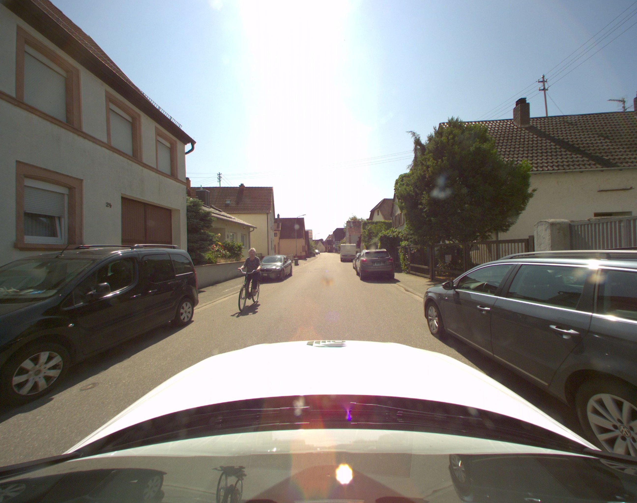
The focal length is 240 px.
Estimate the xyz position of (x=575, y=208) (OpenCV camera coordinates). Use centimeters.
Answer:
(1082, -177, 1023)

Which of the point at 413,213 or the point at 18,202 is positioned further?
the point at 413,213

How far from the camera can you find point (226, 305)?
297 inches

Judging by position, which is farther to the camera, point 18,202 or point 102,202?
point 102,202

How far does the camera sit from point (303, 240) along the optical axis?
172 ft

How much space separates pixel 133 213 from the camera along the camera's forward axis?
793 cm

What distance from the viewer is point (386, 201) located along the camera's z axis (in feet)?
128

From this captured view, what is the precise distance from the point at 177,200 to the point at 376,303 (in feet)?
28.5

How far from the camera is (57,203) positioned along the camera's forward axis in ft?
18.3

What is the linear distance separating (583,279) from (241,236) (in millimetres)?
23958

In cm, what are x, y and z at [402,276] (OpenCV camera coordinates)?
(456, 151, 1371)

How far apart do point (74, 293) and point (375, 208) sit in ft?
128

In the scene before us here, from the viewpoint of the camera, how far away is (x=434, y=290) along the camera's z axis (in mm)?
4237

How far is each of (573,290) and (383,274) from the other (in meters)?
10.5

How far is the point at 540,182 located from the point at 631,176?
3.63m

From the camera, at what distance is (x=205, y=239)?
11.4m

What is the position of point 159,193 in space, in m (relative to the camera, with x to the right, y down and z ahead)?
(-5.93, -2.04, 8.64)

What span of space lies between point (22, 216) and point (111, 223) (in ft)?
6.37

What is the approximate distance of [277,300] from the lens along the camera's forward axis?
26.2 feet

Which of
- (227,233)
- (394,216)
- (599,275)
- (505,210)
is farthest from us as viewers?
(394,216)

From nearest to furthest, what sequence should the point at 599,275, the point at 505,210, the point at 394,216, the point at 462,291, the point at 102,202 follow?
the point at 599,275 < the point at 462,291 < the point at 102,202 < the point at 505,210 < the point at 394,216

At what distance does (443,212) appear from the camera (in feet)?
30.5

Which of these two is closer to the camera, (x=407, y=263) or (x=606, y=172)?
(x=606, y=172)
